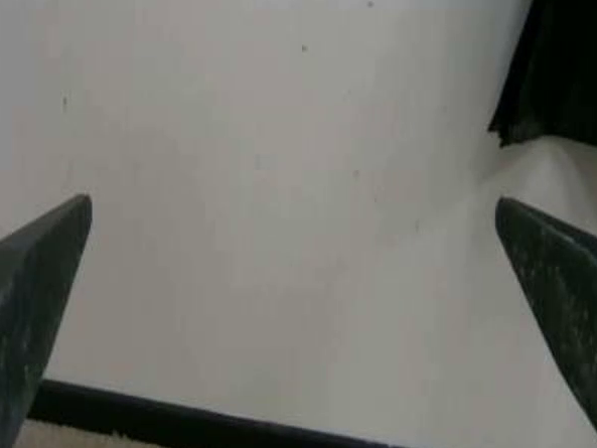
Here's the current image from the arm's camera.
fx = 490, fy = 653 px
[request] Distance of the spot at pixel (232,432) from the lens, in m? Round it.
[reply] Its depth is about 0.65m.
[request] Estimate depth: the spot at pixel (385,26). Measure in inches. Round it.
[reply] Close to 20in.
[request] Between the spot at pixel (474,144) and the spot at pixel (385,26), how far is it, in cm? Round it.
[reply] I get 14cm.
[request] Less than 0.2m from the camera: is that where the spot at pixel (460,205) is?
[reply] no
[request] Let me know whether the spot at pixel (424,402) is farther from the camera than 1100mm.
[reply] no
